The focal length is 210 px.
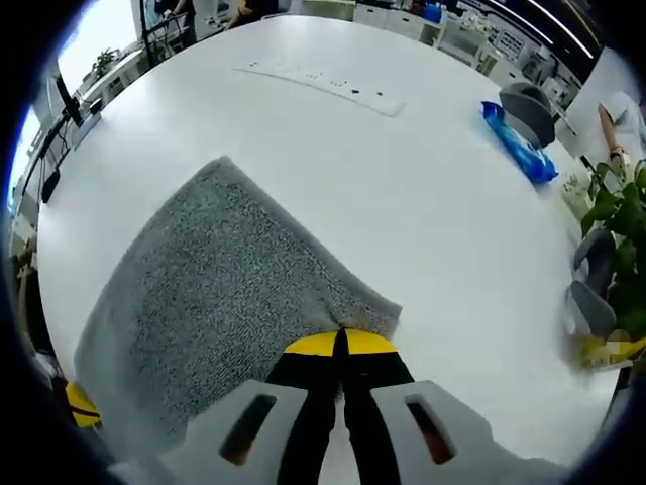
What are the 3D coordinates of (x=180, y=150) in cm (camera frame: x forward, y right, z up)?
(17.0, -16.3, 9.2)

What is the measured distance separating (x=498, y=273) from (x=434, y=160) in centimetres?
12.8

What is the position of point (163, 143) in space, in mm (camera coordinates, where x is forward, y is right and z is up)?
(173, -201, 109)

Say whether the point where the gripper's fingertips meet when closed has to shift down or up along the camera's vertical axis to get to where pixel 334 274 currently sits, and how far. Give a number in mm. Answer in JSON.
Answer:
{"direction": "up", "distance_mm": 33}

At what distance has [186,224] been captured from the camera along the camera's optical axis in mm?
123

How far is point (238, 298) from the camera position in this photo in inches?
4.41

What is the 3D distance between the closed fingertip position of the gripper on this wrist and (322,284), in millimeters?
34

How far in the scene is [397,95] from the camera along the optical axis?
239 mm

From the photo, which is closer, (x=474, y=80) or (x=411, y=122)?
(x=411, y=122)

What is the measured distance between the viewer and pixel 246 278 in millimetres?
117

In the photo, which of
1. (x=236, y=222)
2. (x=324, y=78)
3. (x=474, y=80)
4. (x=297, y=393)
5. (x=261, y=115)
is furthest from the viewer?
(x=474, y=80)

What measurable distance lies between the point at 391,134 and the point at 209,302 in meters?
0.218

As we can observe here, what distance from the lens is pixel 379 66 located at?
283mm

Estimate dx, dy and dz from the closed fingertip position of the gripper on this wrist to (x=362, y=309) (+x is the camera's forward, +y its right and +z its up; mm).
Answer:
(-9, 6, 13)

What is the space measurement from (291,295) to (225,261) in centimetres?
4.6

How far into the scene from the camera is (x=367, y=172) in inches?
6.85

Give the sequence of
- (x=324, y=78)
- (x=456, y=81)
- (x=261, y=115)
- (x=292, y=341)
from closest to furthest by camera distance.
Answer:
(x=292, y=341) < (x=261, y=115) < (x=324, y=78) < (x=456, y=81)

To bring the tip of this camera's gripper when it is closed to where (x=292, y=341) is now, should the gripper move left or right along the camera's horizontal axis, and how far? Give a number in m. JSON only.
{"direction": "left", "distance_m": 0.035}

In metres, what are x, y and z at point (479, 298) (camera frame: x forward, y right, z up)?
(0.139, 0.119, -0.050)

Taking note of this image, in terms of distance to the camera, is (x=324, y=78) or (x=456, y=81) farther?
(x=456, y=81)

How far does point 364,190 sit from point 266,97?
17.6 centimetres

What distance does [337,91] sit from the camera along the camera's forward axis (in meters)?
0.225

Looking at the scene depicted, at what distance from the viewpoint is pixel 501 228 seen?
0.169m

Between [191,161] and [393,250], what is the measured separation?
200 millimetres

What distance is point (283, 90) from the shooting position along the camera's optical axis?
0.720ft

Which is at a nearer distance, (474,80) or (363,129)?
(363,129)

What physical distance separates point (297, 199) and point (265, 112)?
125mm
